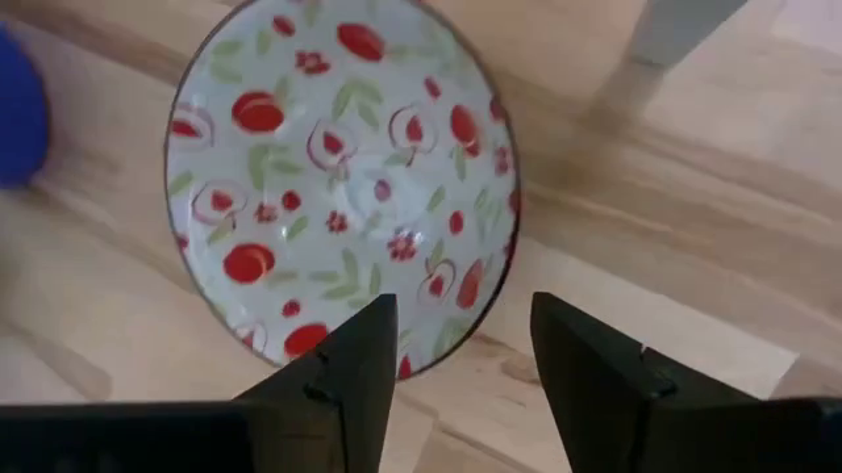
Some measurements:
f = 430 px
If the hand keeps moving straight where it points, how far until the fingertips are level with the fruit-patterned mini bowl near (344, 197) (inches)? About 2.9 in along the axis.
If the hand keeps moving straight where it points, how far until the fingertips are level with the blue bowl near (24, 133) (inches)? About 5.3 in along the axis.
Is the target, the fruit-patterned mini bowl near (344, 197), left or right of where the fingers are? That's left.
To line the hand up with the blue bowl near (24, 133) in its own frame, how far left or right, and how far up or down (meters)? Go 0.228 m left and 0.029 m up.
